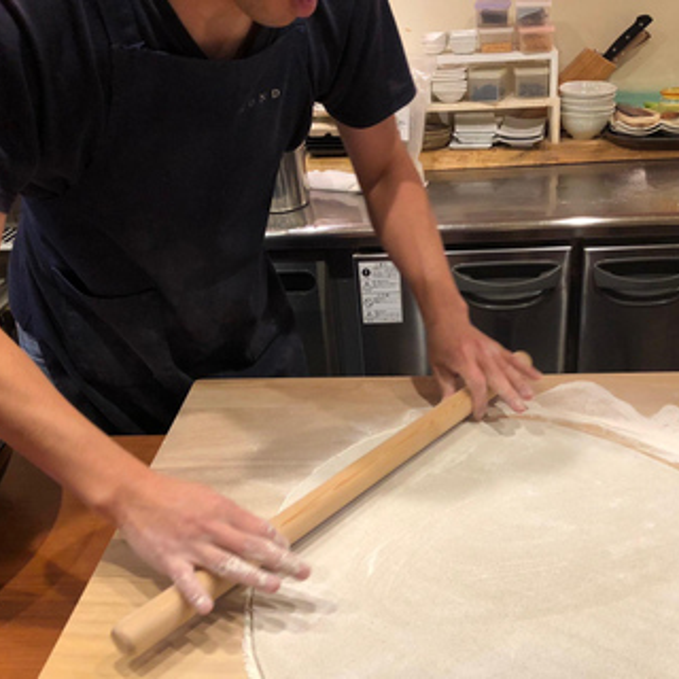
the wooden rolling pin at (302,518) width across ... 0.03 m.
